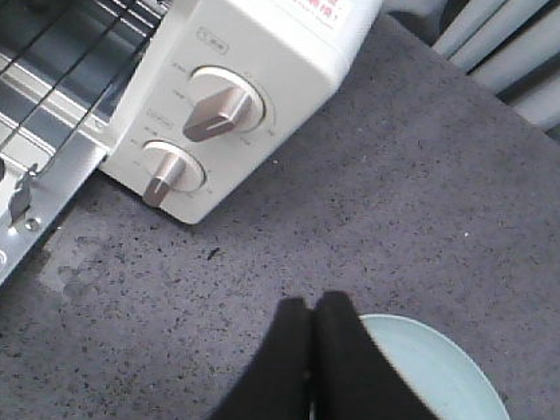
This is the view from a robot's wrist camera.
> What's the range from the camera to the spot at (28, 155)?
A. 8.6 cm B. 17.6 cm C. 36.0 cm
C. 36.0 cm
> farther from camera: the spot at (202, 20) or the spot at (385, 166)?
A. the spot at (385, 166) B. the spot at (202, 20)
A. the spot at (385, 166)
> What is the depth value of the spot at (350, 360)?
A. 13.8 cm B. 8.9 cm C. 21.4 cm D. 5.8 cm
B. 8.9 cm
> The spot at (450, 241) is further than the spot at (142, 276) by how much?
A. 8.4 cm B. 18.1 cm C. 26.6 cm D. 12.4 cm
D. 12.4 cm
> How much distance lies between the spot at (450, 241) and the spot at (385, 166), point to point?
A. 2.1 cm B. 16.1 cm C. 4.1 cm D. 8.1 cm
D. 8.1 cm
